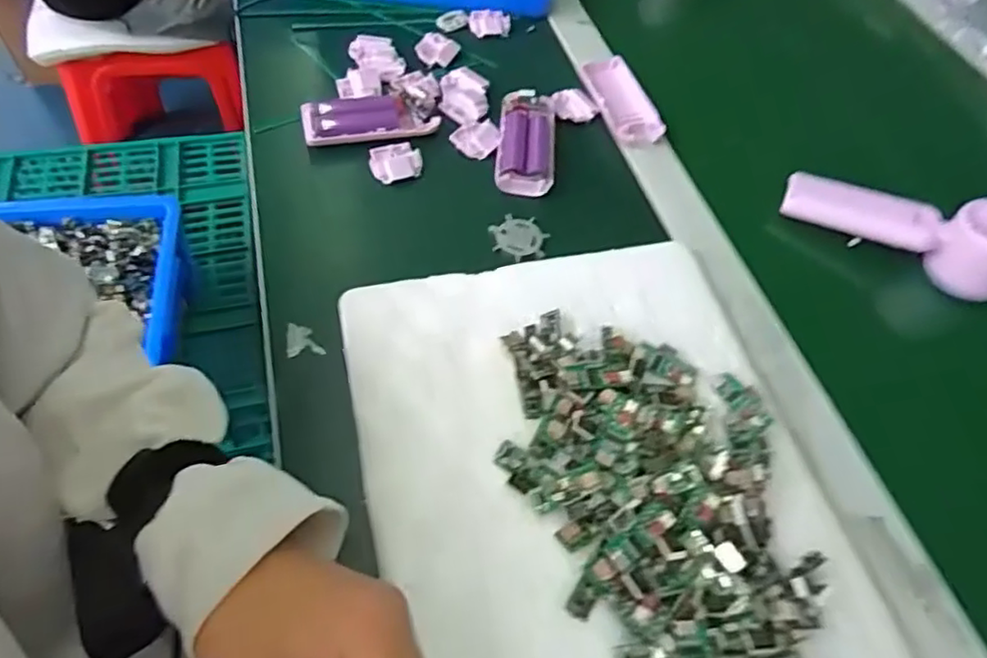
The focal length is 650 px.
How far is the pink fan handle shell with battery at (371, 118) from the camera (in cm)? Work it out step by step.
Endpoints: (302, 129), (441, 117)
True size ≈ 11.2 cm
Size in the image = sqrt((441 - 302)^2 + (129 - 117)^2) = 140 px
Depth = focal length * true size / size in the image = 650 * 11.2 / 140 = 52.0 cm
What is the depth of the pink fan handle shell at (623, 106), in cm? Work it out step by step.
Endpoints: (595, 61), (651, 145)
True size ≈ 8.9 cm
Size in the image = sqrt((651 - 595)^2 + (145 - 61)^2) = 101 px
Depth = focal length * true size / size in the image = 650 * 8.9 / 101 = 57.3 cm
